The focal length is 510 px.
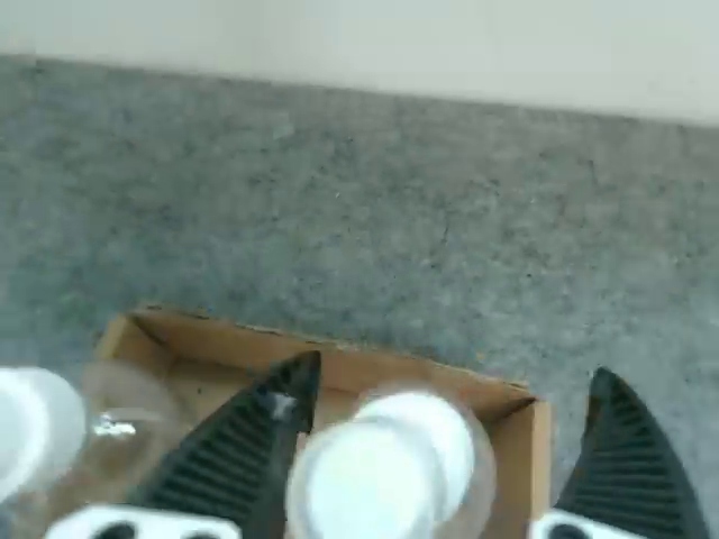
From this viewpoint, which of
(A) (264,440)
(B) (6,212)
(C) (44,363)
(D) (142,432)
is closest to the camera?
(A) (264,440)

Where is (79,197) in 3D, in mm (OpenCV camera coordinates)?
(-146, -36, 252)

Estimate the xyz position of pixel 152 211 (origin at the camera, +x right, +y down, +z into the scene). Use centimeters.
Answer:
(-10.8, -2.8, 24.8)

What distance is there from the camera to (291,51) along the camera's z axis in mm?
271

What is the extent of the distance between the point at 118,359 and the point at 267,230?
3.54 inches

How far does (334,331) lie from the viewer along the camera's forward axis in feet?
0.723

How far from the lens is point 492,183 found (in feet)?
0.833

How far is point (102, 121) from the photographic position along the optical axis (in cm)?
27.2

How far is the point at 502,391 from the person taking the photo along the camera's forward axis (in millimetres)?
174

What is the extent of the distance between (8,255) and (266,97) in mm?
149

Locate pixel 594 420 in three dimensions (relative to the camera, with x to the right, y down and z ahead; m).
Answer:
(0.042, 0.029, 0.097)

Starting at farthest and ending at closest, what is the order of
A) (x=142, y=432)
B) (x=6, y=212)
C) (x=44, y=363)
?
(x=6, y=212)
(x=44, y=363)
(x=142, y=432)

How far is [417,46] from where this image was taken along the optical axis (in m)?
0.259

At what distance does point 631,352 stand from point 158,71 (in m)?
0.284

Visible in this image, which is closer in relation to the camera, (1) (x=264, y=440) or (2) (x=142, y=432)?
(1) (x=264, y=440)

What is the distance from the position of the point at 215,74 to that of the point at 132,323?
0.166 metres

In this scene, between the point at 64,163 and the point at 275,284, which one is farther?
the point at 64,163

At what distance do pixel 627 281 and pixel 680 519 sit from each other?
0.177 meters

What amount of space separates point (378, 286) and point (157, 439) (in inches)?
4.89

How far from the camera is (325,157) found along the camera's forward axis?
26.1cm

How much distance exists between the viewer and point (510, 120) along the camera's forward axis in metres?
0.273

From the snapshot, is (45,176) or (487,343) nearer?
(487,343)

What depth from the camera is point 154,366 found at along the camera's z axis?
0.659 feet
